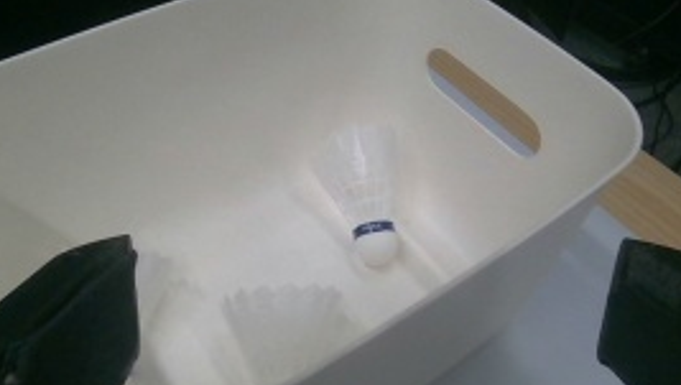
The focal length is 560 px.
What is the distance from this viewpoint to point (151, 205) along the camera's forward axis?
32.3cm

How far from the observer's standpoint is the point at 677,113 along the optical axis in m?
1.478

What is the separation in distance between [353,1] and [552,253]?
0.575 feet

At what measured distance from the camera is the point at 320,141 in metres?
0.378

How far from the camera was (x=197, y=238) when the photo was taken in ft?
1.134

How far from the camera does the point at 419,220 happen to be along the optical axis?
36.0 centimetres

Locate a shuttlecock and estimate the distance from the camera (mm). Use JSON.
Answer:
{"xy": [360, 192], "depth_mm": 341}

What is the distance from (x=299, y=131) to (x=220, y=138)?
0.057 metres

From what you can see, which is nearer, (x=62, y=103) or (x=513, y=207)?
(x=62, y=103)

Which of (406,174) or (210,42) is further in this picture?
(406,174)

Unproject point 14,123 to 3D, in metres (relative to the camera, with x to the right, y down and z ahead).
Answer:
(-0.145, -0.031, 0.242)

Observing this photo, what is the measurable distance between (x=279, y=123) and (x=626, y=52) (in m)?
1.524

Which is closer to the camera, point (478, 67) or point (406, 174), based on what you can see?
point (478, 67)

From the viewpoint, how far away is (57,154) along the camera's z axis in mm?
266

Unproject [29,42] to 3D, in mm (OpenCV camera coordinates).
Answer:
(-649, -314, 1147)

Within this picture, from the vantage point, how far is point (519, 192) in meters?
0.299

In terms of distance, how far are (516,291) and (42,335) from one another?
0.731 ft

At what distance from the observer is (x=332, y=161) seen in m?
0.345
